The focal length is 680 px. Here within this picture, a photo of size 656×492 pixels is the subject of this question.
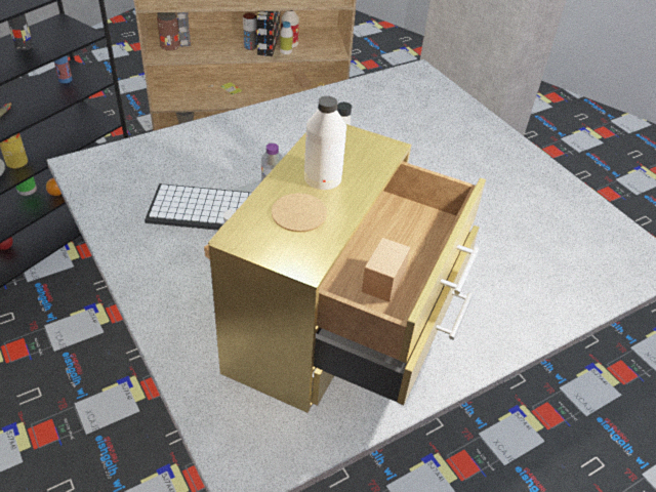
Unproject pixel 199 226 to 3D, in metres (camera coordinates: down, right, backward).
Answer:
(-0.045, -0.288, -1.527)

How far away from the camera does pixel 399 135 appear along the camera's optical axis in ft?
6.048

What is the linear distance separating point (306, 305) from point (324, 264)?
2.63 inches

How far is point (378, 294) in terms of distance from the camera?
110.4 centimetres

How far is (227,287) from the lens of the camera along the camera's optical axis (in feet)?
3.531

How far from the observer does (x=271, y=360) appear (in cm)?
115.5

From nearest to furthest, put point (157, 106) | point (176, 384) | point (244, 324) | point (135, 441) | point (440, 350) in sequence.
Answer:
point (244, 324) → point (176, 384) → point (440, 350) → point (135, 441) → point (157, 106)

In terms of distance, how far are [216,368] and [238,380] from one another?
54mm

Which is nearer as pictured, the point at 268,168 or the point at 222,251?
the point at 222,251

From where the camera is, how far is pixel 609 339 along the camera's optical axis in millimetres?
2293

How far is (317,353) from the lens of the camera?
111.2cm

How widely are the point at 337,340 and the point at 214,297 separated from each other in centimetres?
22.8

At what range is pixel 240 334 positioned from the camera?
114.6 centimetres

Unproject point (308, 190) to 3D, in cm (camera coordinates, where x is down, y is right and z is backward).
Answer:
(-9.3, -3.3, -113.3)

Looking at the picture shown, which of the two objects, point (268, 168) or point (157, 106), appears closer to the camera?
point (268, 168)

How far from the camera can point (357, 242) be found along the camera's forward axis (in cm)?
120.2

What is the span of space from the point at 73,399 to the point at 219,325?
1076mm

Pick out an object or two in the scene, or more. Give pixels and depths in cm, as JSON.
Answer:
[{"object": "bottle", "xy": [324, 146], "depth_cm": 107.4}, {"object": "coaster", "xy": [298, 212], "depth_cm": 108.5}, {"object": "box", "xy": [385, 270], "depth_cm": 107.5}]
